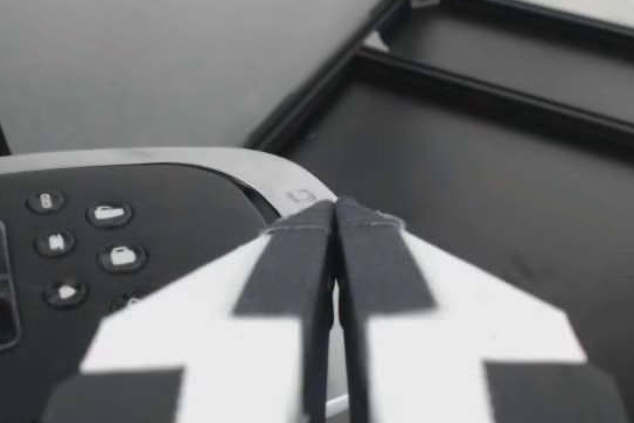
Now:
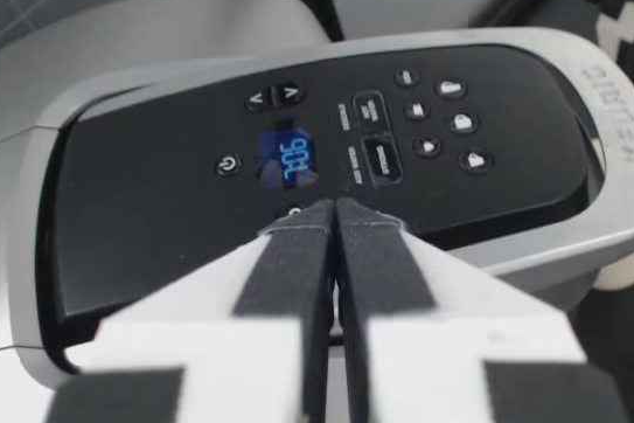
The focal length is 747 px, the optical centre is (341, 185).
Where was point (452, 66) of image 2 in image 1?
[113, 186]
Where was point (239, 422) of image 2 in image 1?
on the gripper
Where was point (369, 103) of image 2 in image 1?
out of view
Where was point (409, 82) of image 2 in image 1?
[48, 207]
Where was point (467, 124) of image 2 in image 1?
[129, 259]
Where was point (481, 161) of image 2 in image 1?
hidden
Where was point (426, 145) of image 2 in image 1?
[64, 290]
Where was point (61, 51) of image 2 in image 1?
out of view
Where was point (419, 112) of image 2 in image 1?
[58, 246]
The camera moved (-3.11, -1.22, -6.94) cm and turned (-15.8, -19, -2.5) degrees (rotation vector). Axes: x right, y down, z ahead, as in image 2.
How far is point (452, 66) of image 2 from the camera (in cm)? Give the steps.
Match in image 1: (113, 186)
Lens distortion: small
With the camera's turn undone = (113, 186) rotated by (15.8, 19, 2.5) degrees = (370, -27)
Disparity in y = -27 - 66 = -93 px
Pixels from centre = -27 - 185 = -212 px
Depth = (focal length * move down - pixels from centre * move ahead) / disparity = (747 * (-1.22) - (-212) * (-6.94)) / (-93) = (-911.34 - 1471.28) / (-93) = -2382.62 / (-93) = 25.6 cm
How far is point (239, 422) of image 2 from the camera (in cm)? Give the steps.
Match in image 1: it moves with the camera, so can't triangulate
Estimated depth ~ 5.6 cm
